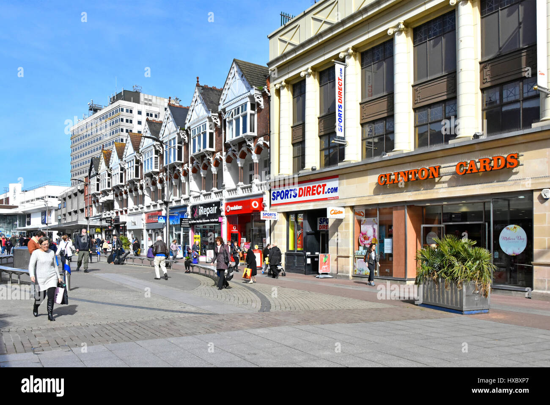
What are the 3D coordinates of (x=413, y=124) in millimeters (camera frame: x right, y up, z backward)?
(5737, 3242, -20047)

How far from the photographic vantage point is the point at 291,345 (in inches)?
304

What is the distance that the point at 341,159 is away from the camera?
23.8m

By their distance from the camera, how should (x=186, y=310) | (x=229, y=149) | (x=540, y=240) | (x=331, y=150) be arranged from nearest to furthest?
(x=186, y=310) < (x=540, y=240) < (x=331, y=150) < (x=229, y=149)

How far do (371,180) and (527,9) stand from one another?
8764mm

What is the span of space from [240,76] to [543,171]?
75.8 feet

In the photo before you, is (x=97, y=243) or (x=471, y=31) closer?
(x=471, y=31)

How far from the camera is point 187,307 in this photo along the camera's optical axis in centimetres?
1220

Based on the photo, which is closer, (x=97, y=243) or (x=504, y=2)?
(x=504, y=2)

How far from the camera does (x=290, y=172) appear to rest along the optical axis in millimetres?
27922

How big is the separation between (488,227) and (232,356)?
12.5m

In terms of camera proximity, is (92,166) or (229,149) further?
(92,166)

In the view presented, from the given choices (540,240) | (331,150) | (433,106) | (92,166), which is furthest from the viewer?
(92,166)

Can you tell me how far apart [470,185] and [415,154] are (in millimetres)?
2810

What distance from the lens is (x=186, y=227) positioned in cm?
3853

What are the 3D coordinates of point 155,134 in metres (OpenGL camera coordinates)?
(-12.64, 7.25, -51.22)

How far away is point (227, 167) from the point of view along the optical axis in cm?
3575

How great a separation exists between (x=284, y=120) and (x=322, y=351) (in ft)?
71.8

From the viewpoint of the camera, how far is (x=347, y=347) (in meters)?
7.62

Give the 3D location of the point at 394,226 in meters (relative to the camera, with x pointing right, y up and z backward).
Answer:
(5.05, -0.99, -20.31)

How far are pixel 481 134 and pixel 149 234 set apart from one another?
40.9 metres

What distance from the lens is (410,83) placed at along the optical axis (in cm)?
2012

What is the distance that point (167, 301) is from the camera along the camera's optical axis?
13.4m
